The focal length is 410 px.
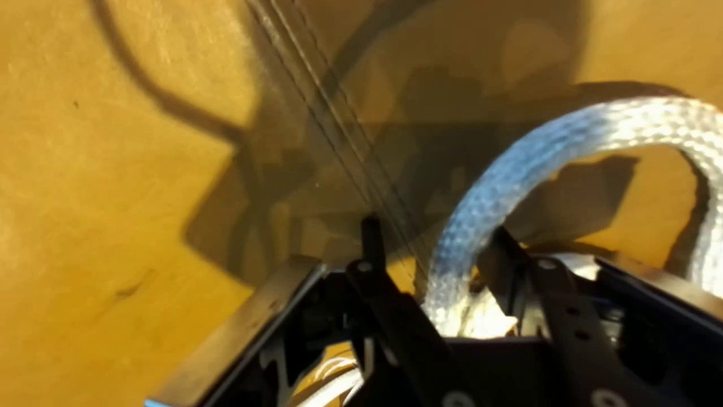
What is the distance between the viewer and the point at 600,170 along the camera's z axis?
0.151 meters

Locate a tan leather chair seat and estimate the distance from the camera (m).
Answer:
(140, 186), 0.147 m

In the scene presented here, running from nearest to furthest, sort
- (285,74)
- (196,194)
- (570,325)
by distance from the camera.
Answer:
1. (570,325)
2. (285,74)
3. (196,194)

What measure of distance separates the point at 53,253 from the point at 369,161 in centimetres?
12.7

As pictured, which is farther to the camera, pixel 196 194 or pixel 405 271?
pixel 405 271

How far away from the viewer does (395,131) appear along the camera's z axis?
0.138 m

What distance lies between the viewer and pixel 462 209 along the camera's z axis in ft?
0.473

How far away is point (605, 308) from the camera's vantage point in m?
0.113

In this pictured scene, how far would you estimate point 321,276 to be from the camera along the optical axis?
0.125 m

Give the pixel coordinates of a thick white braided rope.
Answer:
(565, 138)

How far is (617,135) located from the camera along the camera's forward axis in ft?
0.433

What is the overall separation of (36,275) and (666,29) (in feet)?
0.781

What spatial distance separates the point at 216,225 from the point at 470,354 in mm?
105

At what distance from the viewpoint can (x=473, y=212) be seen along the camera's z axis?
142mm

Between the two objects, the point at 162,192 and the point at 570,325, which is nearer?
the point at 570,325

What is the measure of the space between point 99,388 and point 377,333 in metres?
0.172

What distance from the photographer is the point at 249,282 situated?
170mm

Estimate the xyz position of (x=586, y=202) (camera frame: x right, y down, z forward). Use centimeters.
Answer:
(8.6, -0.1, 15.8)

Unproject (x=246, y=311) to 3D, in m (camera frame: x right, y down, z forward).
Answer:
(-0.029, 0.027, 0.105)
